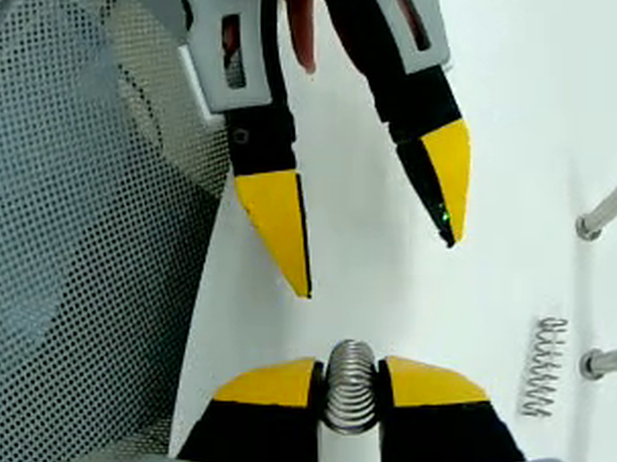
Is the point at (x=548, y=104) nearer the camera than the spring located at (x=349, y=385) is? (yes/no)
no

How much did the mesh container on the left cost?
The photo can't show its price.

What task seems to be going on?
Picking up and placing metal springs

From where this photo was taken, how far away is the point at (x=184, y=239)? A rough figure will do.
28 cm

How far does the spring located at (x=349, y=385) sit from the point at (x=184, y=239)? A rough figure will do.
20 cm

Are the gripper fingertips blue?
No, the fingertips are yellow and black.

